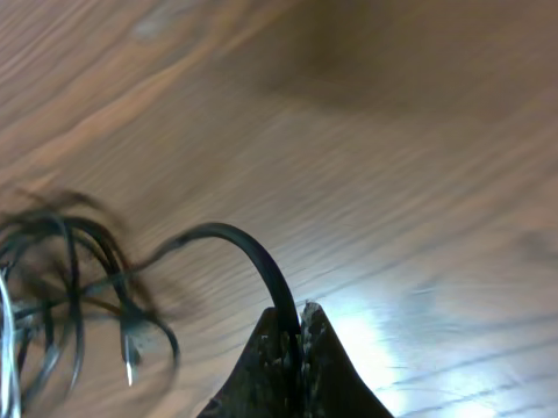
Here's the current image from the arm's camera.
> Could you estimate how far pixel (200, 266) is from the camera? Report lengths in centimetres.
roughly 25.4 cm
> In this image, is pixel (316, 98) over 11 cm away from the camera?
yep
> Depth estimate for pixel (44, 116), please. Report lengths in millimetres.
roughly 269 mm
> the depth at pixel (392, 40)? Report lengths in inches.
roughly 8.4 in
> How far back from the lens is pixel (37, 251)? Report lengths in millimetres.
roughly 281 mm
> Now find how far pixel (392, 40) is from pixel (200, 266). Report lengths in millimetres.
roughly 184 mm
